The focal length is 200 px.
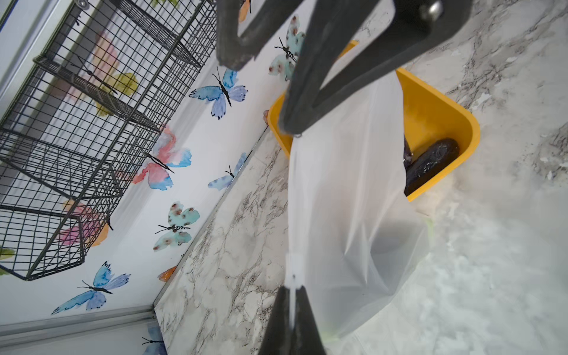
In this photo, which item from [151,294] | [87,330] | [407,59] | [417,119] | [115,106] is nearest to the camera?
[407,59]

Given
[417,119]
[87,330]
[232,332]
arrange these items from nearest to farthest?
[417,119] → [232,332] → [87,330]

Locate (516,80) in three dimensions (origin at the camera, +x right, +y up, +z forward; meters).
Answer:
(0.373, 0.154, 0.323)

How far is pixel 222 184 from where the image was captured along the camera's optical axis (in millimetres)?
591

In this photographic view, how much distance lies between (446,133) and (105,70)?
56.0cm

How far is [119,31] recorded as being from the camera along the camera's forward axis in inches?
12.19

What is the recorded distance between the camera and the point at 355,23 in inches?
2.47

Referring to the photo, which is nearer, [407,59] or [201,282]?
[407,59]

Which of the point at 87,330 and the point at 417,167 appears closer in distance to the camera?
the point at 417,167

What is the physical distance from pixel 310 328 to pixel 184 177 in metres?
0.516

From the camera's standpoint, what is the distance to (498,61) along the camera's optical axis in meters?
0.344

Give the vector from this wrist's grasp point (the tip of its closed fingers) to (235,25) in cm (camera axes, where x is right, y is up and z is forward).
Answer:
(-2.4, 11.7, -0.4)

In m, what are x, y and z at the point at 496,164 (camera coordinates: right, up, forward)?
(0.320, 0.024, 0.303)

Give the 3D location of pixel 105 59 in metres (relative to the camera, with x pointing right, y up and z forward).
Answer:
(-0.284, 0.178, 0.312)

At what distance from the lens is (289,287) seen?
3.44 inches

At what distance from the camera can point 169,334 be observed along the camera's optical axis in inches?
20.13

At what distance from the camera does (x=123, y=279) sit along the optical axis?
1.733 feet

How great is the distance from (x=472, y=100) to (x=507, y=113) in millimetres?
51

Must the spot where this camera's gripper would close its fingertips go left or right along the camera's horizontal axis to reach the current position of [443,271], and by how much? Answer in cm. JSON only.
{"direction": "right", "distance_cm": 23.3}

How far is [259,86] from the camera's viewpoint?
0.521 metres

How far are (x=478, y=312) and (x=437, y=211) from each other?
0.432 feet

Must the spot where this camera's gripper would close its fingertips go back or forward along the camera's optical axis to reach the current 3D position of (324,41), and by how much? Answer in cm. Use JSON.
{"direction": "back", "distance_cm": 2.9}

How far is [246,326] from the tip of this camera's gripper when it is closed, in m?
0.406

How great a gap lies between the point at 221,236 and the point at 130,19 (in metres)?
0.436

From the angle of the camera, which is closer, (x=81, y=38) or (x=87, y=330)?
(x=81, y=38)

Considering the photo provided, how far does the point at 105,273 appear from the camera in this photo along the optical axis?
0.490 meters

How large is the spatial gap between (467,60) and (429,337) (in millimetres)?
447
